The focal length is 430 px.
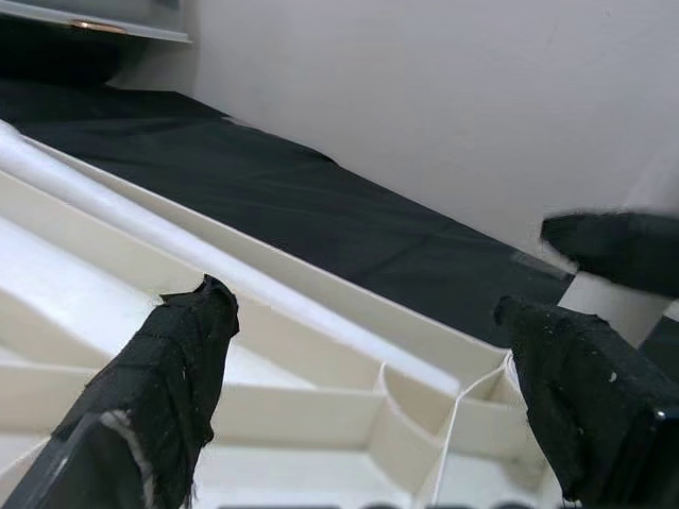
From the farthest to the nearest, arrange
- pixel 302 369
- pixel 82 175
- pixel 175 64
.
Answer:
pixel 175 64, pixel 82 175, pixel 302 369

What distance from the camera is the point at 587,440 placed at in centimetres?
7.1

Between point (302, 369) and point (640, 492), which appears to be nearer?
point (640, 492)

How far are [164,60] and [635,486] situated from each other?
0.928 m

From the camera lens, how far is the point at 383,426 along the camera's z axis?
18.7 cm

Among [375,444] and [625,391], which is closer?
[625,391]

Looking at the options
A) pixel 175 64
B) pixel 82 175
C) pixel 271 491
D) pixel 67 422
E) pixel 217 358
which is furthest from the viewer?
pixel 175 64

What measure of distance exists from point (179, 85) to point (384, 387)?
79.9cm

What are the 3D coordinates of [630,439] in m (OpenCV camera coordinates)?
(0.042, 0.027, 0.062)

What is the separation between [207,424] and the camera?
0.270 ft

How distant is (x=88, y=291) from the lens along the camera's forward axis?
8.66 inches

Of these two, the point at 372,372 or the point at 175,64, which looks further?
the point at 175,64

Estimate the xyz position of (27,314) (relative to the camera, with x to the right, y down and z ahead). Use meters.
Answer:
(-0.142, 0.027, 0.197)

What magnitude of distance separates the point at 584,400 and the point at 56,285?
235mm

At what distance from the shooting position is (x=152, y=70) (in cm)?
81.2

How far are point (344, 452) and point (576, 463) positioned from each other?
133 mm

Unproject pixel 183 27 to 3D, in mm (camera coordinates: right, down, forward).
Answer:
(-283, -412, 782)

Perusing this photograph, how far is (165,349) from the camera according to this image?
69 mm

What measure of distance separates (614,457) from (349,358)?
150 mm

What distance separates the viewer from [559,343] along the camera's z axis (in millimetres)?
80

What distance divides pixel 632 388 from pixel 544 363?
2.1 cm

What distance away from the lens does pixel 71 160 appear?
28.7 cm

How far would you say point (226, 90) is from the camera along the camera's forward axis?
79.2 centimetres
